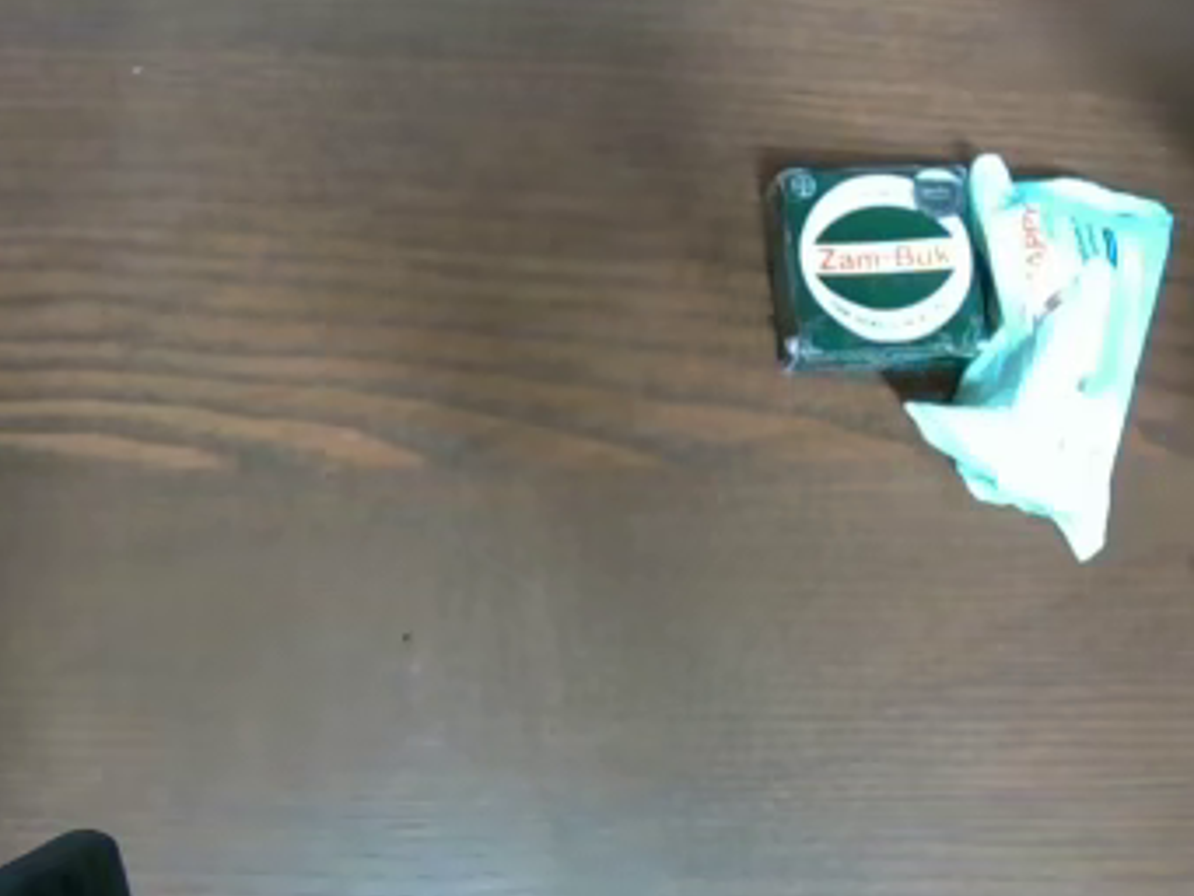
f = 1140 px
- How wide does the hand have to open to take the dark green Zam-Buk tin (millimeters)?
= 65
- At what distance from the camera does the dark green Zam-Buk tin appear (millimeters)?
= 362
